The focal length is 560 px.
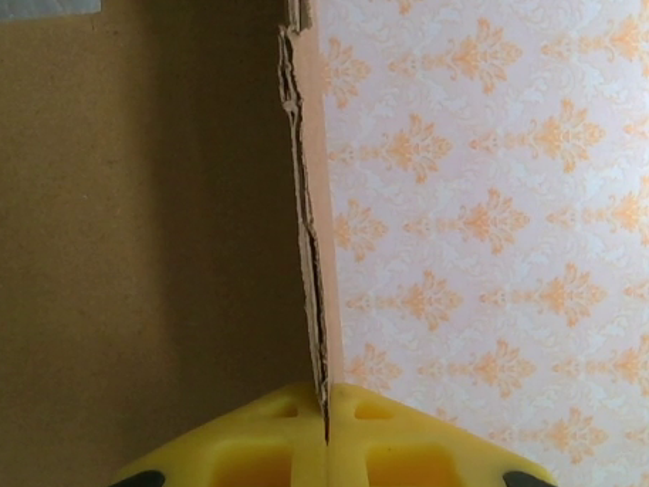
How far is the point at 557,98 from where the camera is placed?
0.447m

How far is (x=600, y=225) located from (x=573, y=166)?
5.7 cm

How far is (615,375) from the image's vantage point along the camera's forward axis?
0.511 metres

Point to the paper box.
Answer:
(57,236)

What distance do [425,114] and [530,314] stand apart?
20.6 centimetres

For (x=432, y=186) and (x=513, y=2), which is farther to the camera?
(x=432, y=186)

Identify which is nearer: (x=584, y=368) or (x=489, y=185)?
(x=489, y=185)

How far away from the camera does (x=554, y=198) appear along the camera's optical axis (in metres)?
0.472

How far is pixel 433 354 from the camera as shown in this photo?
535 millimetres

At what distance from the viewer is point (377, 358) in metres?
0.547

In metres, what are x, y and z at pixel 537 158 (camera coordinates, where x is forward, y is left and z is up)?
(0.464, -0.181, 0.072)

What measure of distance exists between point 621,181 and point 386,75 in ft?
0.708

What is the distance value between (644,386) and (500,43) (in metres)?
0.336

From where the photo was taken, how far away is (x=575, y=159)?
45.9cm

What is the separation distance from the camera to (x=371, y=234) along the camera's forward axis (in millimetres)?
510

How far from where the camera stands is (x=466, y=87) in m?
0.456

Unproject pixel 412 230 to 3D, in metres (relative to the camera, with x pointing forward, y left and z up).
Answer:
(0.502, -0.080, 0.012)

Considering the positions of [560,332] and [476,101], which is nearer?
[476,101]
